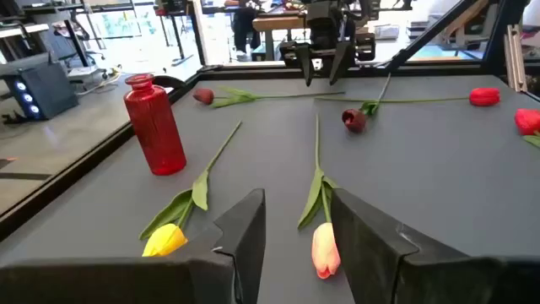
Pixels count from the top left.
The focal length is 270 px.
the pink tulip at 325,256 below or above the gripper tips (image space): below
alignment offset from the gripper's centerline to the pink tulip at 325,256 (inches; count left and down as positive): (-1.3, +4.1)
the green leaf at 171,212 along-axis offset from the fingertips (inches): 6.7
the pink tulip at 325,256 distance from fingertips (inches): 5.6
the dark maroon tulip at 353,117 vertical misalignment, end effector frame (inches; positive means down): +1.5
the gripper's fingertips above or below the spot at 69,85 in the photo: below
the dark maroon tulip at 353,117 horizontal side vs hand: right
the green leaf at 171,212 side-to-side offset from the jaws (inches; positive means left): +4.9
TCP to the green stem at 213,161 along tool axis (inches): 11.0
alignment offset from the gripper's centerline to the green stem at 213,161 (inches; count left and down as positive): (+3.9, +3.7)
